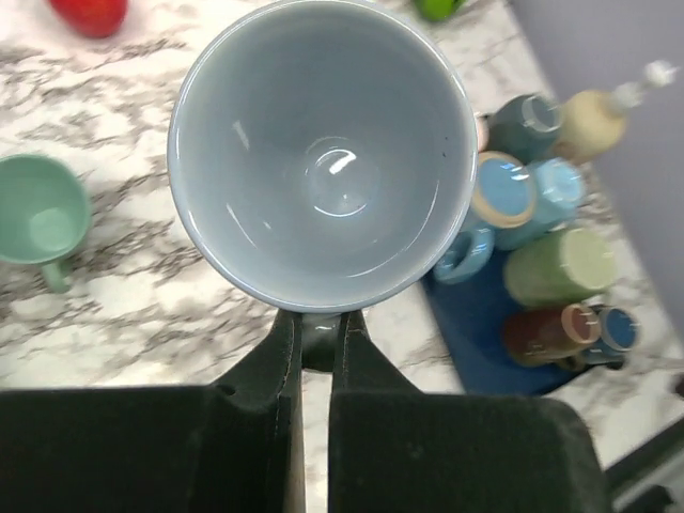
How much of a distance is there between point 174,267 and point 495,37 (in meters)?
0.59

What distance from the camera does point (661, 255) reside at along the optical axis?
0.62m

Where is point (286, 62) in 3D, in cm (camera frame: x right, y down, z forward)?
(-1.7, -5.9, 12.3)

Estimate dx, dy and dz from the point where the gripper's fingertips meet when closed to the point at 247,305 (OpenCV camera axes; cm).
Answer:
(-9.2, 2.5, 27.2)

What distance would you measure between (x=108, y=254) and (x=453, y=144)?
37.9 centimetres

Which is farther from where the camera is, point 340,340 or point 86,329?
point 86,329

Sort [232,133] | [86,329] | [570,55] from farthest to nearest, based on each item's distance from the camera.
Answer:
[570,55]
[86,329]
[232,133]

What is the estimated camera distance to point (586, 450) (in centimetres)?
3.2

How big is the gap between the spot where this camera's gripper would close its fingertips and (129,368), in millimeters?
302

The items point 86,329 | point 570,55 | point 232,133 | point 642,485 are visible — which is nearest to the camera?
point 232,133

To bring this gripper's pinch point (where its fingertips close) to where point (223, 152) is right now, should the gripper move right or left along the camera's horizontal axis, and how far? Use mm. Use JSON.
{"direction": "left", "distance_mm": 30}

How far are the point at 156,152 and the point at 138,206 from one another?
64mm

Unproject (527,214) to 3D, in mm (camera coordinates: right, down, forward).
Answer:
(182, -47, 415)

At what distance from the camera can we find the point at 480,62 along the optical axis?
62.6 cm

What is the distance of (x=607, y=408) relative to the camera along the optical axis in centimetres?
51.6

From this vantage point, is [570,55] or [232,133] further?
[570,55]

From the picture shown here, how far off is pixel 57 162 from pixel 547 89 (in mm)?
671

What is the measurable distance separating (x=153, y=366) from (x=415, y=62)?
0.36 metres

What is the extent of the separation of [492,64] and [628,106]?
23.3 cm

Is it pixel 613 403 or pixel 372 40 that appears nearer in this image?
pixel 372 40

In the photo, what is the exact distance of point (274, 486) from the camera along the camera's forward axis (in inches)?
2.42

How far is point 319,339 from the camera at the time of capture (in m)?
0.11

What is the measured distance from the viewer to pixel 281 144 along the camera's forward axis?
0.466 feet

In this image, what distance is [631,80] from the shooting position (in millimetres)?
595

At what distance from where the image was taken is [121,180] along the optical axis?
419 mm

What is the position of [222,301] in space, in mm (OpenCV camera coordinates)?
(-121, 40, 415)

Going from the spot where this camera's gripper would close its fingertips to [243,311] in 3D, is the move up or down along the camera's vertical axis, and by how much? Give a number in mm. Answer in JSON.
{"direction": "down", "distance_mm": 31}
